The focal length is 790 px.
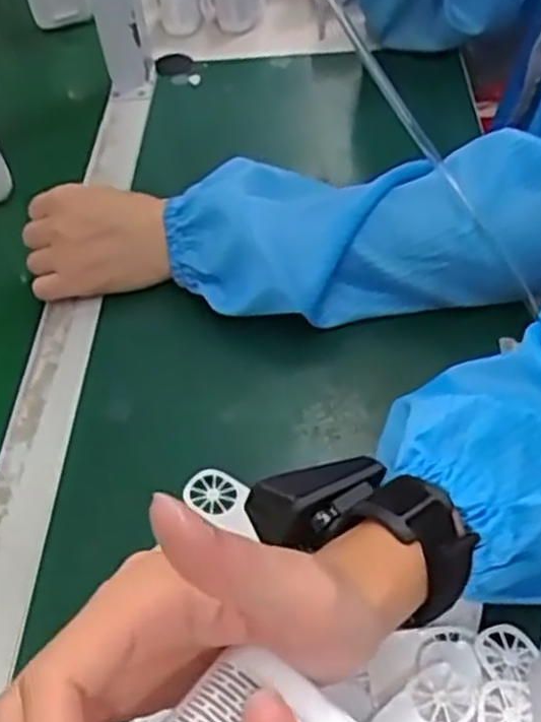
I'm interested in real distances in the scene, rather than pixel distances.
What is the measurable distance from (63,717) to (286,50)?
70.5 centimetres

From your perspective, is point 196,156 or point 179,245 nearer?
point 179,245

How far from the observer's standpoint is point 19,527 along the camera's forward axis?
443 mm

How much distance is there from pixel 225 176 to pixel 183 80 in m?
0.310

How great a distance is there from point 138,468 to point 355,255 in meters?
0.193

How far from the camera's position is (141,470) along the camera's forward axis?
461 millimetres

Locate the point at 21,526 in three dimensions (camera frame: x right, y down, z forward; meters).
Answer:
(-0.140, 0.093, 0.443)

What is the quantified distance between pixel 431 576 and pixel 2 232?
513 millimetres

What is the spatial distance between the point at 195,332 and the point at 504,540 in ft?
0.878

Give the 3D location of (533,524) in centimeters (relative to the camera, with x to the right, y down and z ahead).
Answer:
(11.1, 6.9, 33.3)

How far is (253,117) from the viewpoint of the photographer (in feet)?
2.432

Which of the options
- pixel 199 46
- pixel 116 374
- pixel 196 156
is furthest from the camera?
pixel 199 46

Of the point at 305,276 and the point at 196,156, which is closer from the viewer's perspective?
the point at 305,276

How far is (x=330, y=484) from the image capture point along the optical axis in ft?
1.184

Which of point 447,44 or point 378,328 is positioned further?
point 447,44

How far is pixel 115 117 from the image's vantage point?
29.57 inches

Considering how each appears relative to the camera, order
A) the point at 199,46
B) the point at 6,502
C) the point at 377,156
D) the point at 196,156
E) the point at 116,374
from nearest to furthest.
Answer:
1. the point at 6,502
2. the point at 116,374
3. the point at 377,156
4. the point at 196,156
5. the point at 199,46

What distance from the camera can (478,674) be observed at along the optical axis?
1.177ft

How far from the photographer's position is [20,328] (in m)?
0.711

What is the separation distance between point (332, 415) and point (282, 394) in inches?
1.40

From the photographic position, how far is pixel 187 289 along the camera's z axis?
553mm

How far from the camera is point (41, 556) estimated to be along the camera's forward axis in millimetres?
425

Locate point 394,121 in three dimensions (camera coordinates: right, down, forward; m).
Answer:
(0.099, -0.191, 0.638)
